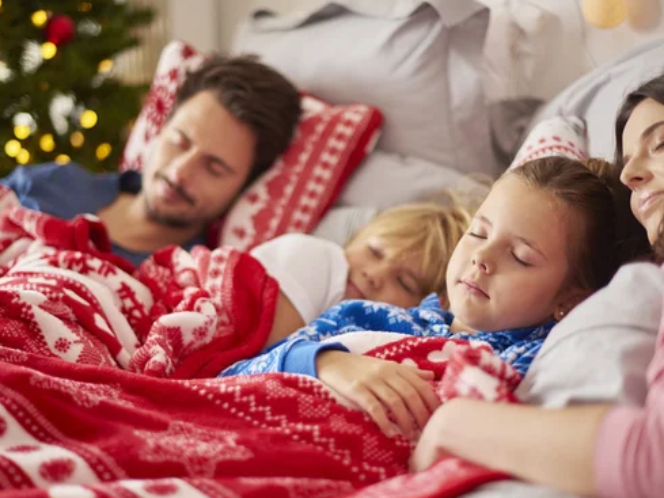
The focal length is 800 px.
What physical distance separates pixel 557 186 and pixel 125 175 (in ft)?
4.01

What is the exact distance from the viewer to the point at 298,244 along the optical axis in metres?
1.52

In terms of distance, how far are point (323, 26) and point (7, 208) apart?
35.6 inches

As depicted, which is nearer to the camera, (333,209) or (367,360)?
(367,360)

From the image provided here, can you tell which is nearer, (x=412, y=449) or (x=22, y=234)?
(x=412, y=449)

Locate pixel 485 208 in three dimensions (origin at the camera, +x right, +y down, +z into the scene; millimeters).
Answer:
(223, -59, 1162)

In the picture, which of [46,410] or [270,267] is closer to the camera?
[46,410]

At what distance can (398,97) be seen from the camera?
6.18 ft

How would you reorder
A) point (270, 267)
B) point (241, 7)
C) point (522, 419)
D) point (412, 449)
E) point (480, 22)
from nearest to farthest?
point (522, 419)
point (412, 449)
point (270, 267)
point (480, 22)
point (241, 7)

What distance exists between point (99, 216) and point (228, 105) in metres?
0.40

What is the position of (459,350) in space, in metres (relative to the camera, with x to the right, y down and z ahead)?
(0.15, 0.12, 0.92)

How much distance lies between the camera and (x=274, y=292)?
1.41m

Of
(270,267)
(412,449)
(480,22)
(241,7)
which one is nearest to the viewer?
(412,449)

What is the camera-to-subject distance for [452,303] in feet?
3.69

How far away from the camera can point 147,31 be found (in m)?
2.75

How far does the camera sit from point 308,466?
3.02ft

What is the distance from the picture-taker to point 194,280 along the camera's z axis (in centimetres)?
149

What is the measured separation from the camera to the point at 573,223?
1.11m

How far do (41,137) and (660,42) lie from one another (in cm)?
172

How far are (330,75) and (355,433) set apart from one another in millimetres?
1205

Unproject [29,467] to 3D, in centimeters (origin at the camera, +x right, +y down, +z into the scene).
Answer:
(-32, 23, 85)

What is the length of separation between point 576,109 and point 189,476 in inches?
41.2

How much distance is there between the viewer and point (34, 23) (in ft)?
7.44
